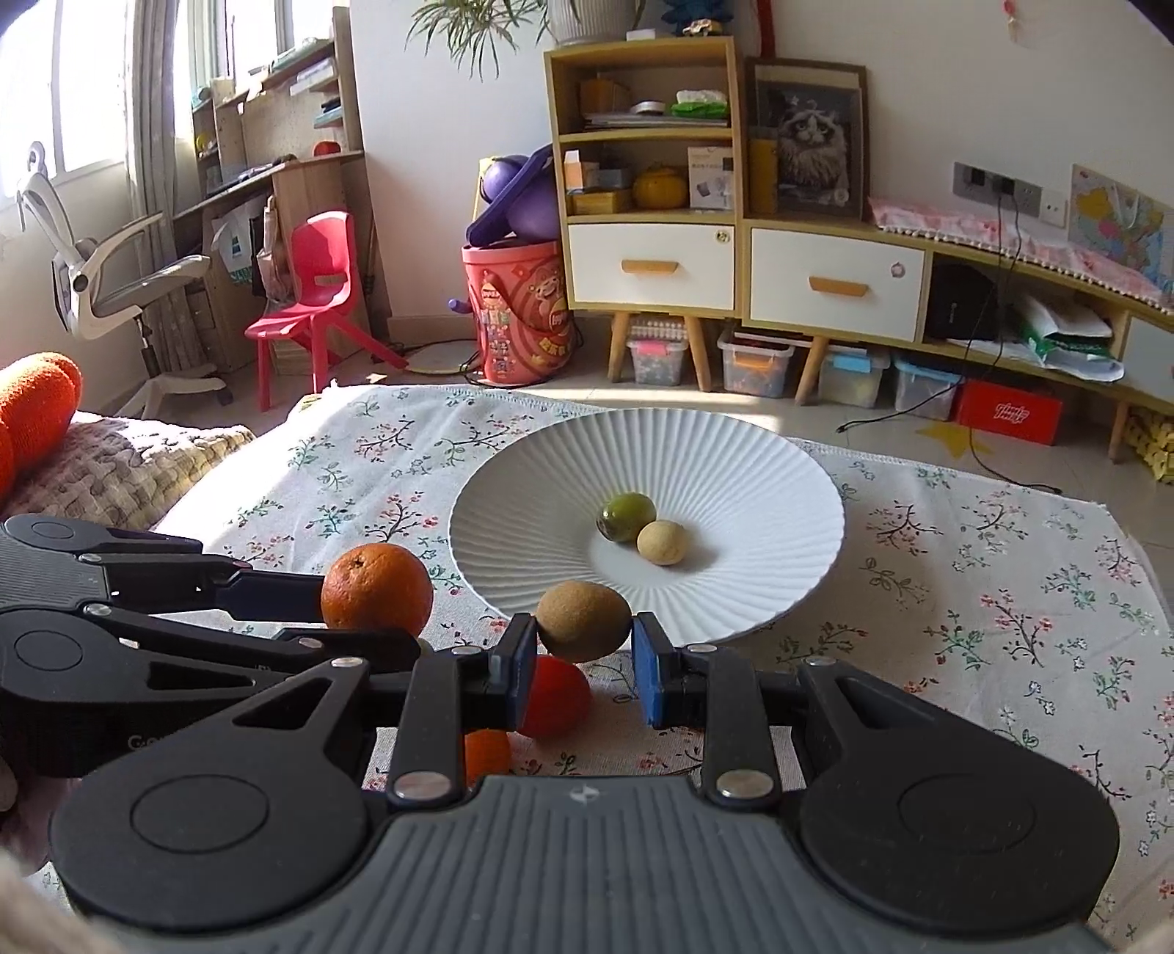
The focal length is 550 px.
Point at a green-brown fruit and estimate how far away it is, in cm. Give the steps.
Pixel: (585, 621)
Endpoints: (577, 663), (587, 582)
Span in pixels = √((587 − 577)² + (663 − 582)²) = 82 px
Physical span ≈ 2.1 cm
Distance = focal length × physical span / span in pixels = 550 × 2.1 / 82 = 14.1 cm
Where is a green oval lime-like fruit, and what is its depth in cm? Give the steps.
Pixel: (625, 514)
Endpoints: (604, 537), (645, 496)
Span in pixels = √((645 − 604)² + (537 − 496)²) = 58 px
Physical span ≈ 3.2 cm
Distance = focal length × physical span / span in pixels = 550 × 3.2 / 58 = 30.3 cm
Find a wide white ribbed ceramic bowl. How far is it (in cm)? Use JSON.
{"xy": [760, 508], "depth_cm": 29.9}
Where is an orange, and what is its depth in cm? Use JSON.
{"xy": [376, 588], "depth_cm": 16.8}
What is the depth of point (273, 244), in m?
1.298
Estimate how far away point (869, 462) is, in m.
0.374
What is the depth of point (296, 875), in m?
0.038
